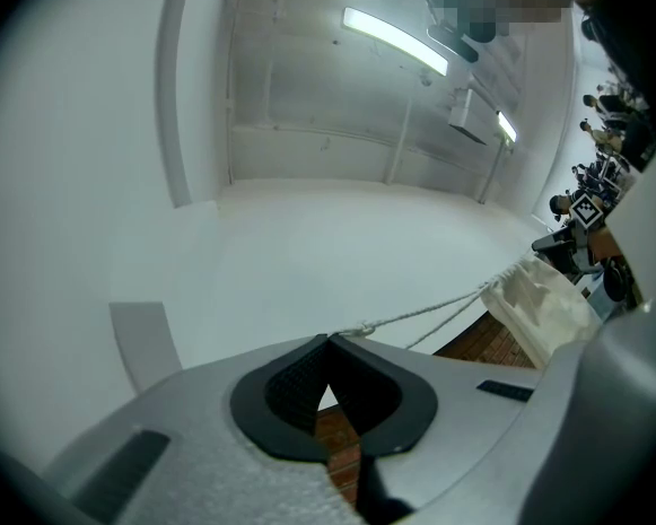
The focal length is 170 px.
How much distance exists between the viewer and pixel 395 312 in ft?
1.879

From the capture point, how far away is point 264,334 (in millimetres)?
451

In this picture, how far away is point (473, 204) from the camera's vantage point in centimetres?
212.3

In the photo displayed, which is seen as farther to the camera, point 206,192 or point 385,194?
point 385,194

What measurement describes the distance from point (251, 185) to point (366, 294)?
1254mm

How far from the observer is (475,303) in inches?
25.28

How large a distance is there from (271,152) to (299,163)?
0.912 ft

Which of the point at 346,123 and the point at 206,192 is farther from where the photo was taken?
the point at 346,123

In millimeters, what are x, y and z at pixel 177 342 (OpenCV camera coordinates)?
(-299, 167, 260)

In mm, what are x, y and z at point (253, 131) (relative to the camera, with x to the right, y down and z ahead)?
(-625, -1094, 1127)

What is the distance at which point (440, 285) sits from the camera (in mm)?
702

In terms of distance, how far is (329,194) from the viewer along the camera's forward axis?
1.290 metres

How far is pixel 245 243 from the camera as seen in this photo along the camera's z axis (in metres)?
0.722

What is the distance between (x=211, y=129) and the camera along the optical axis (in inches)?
28.13

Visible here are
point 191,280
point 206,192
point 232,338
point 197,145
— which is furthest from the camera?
point 206,192

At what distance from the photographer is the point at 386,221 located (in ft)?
3.537

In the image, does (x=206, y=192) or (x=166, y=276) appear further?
(x=206, y=192)

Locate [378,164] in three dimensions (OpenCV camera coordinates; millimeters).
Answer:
(574, -1092, 1689)

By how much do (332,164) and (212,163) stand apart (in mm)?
1109

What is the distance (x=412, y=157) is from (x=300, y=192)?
5.083 feet

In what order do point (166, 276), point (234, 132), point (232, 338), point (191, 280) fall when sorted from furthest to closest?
point (234, 132)
point (232, 338)
point (191, 280)
point (166, 276)

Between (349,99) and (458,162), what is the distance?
217.7cm

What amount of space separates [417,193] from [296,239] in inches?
67.78
